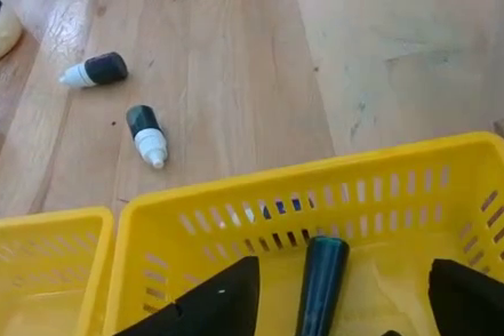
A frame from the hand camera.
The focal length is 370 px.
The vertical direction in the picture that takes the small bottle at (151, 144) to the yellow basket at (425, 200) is down.
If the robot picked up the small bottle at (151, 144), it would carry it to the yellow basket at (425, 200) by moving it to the right in the frame.
